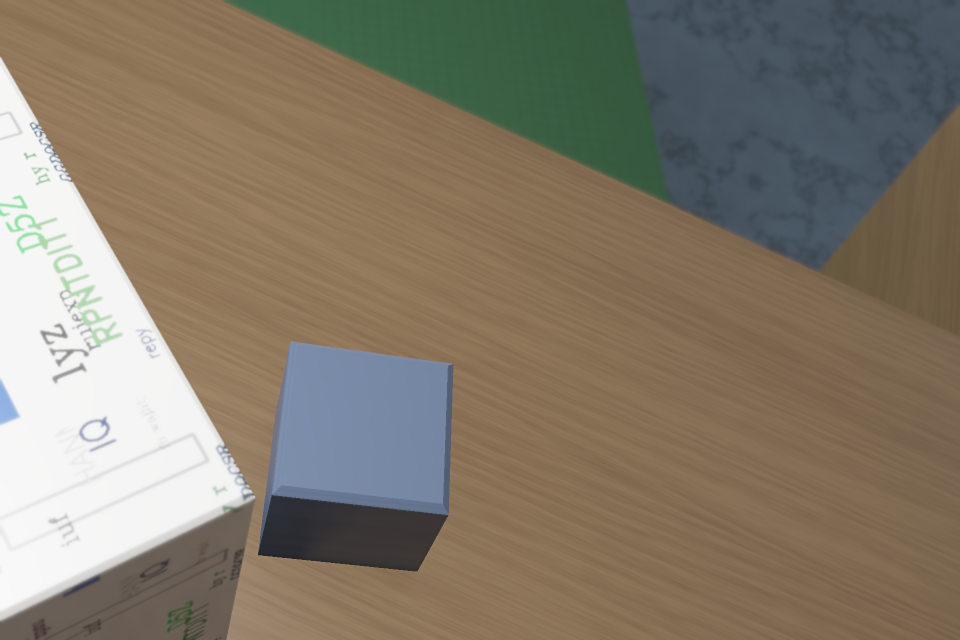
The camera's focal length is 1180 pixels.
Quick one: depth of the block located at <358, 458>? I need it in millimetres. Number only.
202
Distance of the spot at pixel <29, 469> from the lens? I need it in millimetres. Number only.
139
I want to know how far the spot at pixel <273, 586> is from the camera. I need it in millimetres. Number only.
218
